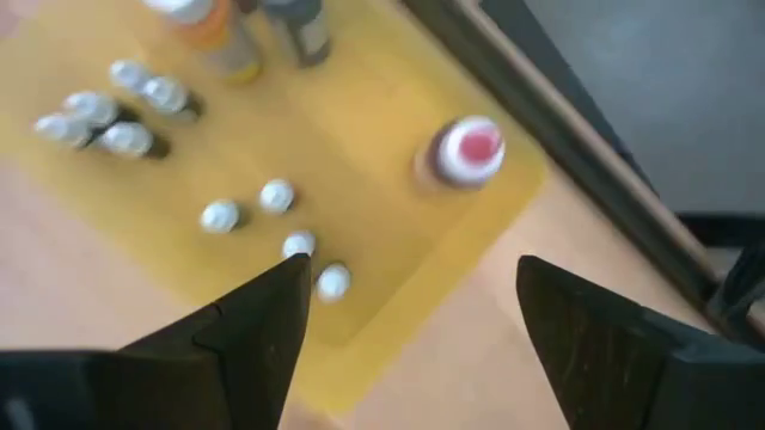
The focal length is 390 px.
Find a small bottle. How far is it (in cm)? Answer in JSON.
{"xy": [295, 41], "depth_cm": 21.4}
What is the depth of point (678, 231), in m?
0.273
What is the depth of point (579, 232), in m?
0.275
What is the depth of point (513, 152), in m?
0.272
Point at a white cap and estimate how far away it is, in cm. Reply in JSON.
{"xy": [219, 219], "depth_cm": 22.3}
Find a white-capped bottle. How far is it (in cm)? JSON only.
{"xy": [60, 127], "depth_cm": 21.9}
